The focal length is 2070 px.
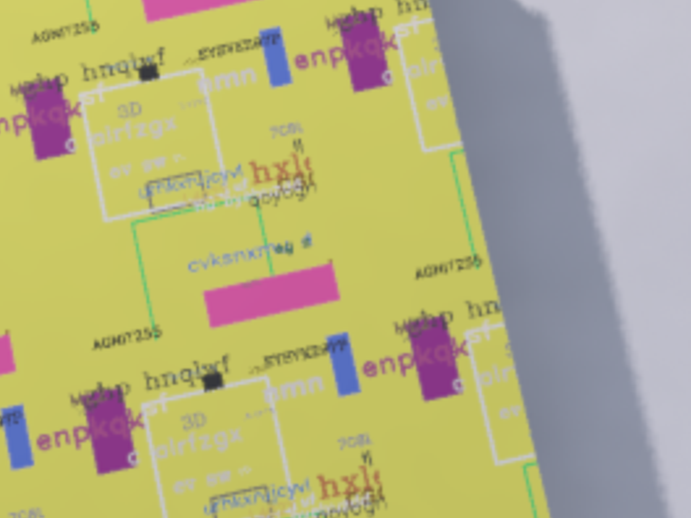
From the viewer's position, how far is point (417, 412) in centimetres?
56.9

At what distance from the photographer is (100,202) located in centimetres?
58.8

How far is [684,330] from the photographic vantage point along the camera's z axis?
0.60 m

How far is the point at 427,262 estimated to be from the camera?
22.78 inches
